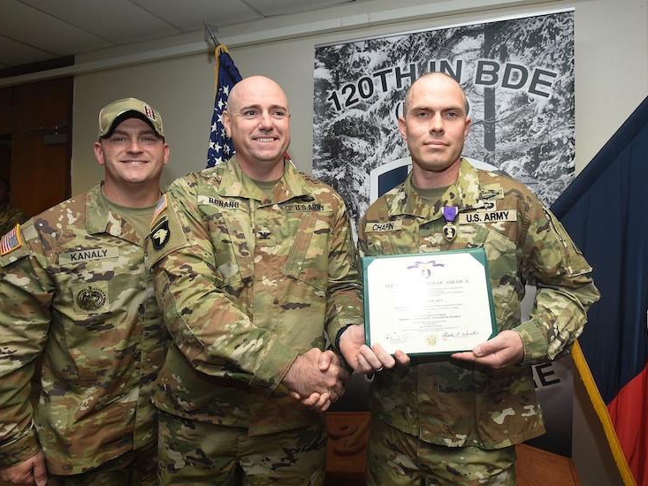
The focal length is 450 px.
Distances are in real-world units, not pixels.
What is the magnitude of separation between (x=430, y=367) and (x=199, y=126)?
2773mm

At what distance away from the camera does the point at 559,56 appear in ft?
7.65

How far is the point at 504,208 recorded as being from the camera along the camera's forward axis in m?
1.41

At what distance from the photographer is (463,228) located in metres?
1.42

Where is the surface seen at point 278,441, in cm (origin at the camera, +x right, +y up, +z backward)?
(-14, -62, -141)

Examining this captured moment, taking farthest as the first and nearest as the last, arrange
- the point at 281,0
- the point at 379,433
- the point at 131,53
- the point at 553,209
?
the point at 131,53 > the point at 281,0 > the point at 553,209 > the point at 379,433

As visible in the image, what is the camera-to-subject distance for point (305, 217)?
153 centimetres

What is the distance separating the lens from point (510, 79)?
243 centimetres

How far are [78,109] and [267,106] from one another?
10.7 feet

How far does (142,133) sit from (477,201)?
4.16 ft

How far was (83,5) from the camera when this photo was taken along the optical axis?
3108 mm

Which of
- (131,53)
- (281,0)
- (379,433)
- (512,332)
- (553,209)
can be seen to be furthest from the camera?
(131,53)

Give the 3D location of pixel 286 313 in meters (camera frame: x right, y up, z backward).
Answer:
(-0.12, -0.23, -1.45)

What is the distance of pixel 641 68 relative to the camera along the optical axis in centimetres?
240

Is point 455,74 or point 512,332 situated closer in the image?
point 512,332

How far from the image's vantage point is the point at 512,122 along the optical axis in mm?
2424

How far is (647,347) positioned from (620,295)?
0.21 meters

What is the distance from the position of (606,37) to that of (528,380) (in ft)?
6.79

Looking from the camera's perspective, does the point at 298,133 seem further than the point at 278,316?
Yes

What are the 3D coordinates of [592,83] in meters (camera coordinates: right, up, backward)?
(1.46, 0.86, -2.47)

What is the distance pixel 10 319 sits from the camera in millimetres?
1489

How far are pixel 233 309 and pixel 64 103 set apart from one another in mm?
3816
